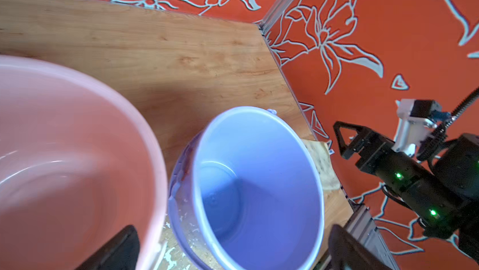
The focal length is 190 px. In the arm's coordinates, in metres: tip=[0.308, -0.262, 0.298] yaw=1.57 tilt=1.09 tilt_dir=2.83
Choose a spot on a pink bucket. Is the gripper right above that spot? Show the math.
Pink bucket: pixel (60, 170)
Spot straight below the gripper: (141, 243)
Offset right in the picture ≈ -0.132 m
Offset up in the picture ≈ 0.086 m
Picture right, in the arm's axes = (cos(yaw), sin(yaw)) = (cos(1.57), sin(1.57)) = (0.001, 1.000)
Picture up, in the arm's axes = (-sin(yaw), cos(yaw)) = (-1.000, 0.001)
Move = offset right * picture right + offset up * picture up = -0.132 * (0.001, 1.000) + 0.086 * (-1.000, 0.001) = (-0.086, -0.132) m
New position = tip + move = (0.308, -0.262) + (-0.086, -0.132) = (0.222, -0.394) m
Length of the move = sqrt((-0.086)^2 + (-0.132)^2) = 0.158 m
Lined up (within 0.02 m)? 0.158 >= 0.02, so no
